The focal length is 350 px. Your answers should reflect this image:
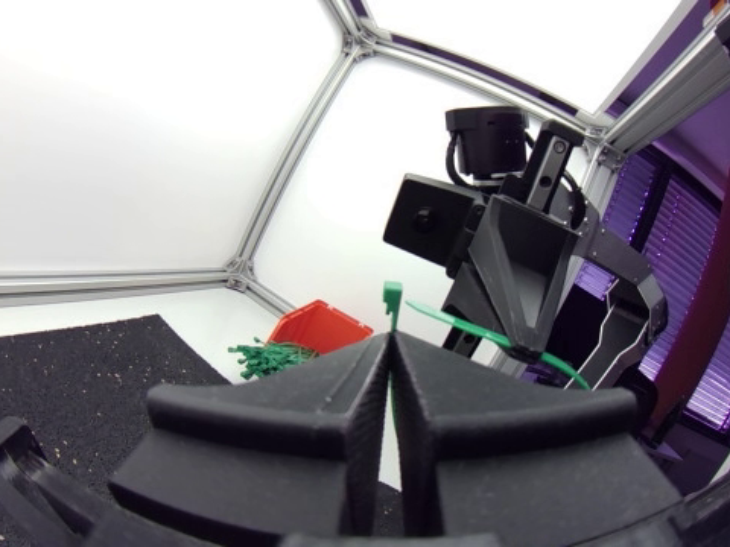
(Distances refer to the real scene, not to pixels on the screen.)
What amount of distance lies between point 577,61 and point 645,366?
102.63 inches

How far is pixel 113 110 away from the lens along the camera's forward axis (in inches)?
15.28

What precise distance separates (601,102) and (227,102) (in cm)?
79.0

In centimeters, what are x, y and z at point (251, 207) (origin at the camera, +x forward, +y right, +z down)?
(88.1, -30.6, -17.3)

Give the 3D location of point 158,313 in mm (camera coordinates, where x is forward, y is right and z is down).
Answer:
(583, -401, 84)

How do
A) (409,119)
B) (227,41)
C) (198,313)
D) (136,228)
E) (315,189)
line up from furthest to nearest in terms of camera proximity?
(315,189)
(409,119)
(198,313)
(136,228)
(227,41)

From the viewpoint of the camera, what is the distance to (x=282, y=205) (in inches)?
35.78

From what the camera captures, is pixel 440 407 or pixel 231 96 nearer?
pixel 440 407

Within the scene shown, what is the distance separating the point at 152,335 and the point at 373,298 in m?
0.521

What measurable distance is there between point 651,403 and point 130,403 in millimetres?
1643

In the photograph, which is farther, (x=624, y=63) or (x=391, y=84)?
(x=391, y=84)

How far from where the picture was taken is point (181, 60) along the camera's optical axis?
44.4 cm

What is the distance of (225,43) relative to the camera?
501 millimetres

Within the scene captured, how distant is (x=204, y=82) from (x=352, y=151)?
1.395ft

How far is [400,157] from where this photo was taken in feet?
2.671

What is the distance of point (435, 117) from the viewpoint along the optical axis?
0.784 metres

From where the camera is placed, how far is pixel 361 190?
33.32 inches

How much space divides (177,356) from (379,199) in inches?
22.83

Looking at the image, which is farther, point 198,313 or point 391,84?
point 391,84

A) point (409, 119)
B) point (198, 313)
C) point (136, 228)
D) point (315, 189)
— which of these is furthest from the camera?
point (315, 189)

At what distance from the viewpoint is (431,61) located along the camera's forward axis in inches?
29.79

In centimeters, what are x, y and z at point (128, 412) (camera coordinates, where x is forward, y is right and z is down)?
(32.5, -29.1, 17.4)

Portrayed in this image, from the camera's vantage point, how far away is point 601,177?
2.132ft
